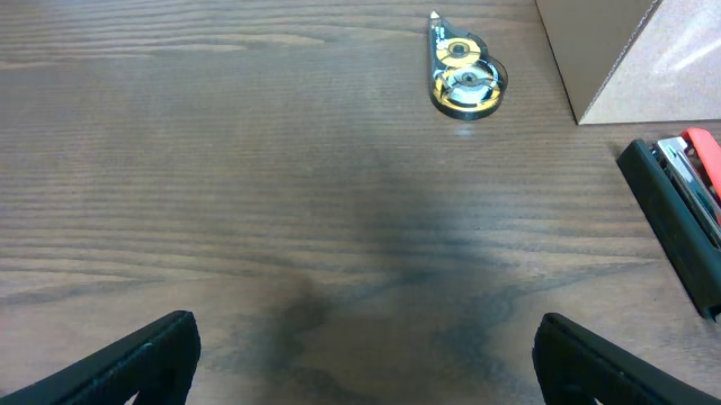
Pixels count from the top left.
Q: Tell me how to nudge the arm so it's aiming right at the box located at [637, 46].
A: You'd go 12.6 cm right and 6.4 cm up.
Q: How far in the gripper's pointing direction does the box lie beyond the fingertips?
A: Approx. 11.1 cm.
